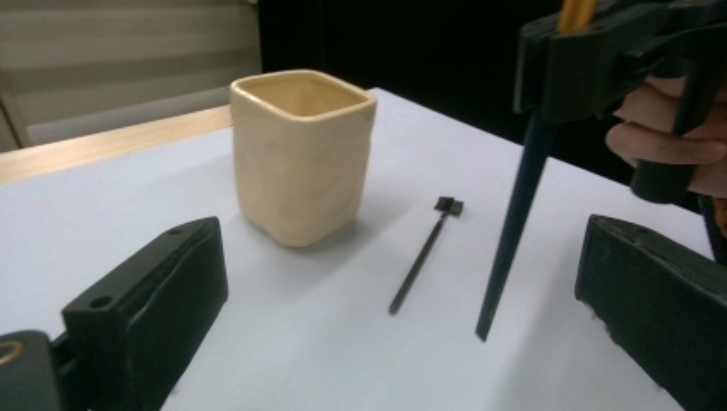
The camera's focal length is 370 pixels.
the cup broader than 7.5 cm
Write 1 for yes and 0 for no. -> 1
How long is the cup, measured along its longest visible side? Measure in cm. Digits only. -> 13.9
